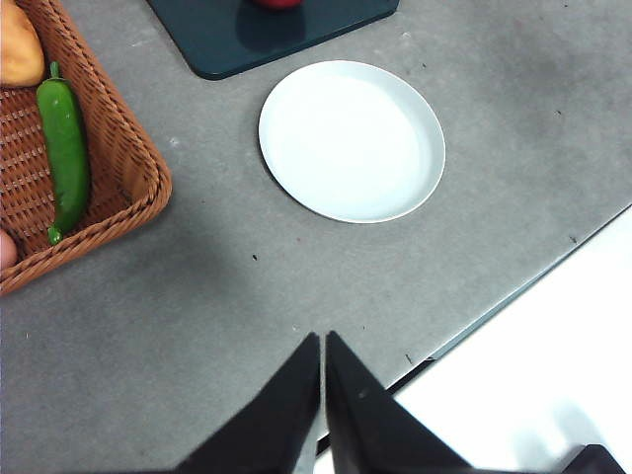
**Question:** Work out how much farther point (613, 300) lies from the camera than point (210, 309) does.
**Answer:** 6.9 cm

**Question:** Compare the green pepper near (64, 149) with point (346, 133): which one is closer to the camera?
**Answer:** The green pepper near (64, 149)

**Question:** Tell me the distance from the camera to point (615, 156).
**Answer:** 51.1 cm

**Question:** What depth would a depth sensor at the camera report for point (230, 391)?
**Answer:** 34.8 cm

**Question:** Can you tell me which is farther away, point (607, 349) or point (88, 300)?
**Answer:** Point (607, 349)

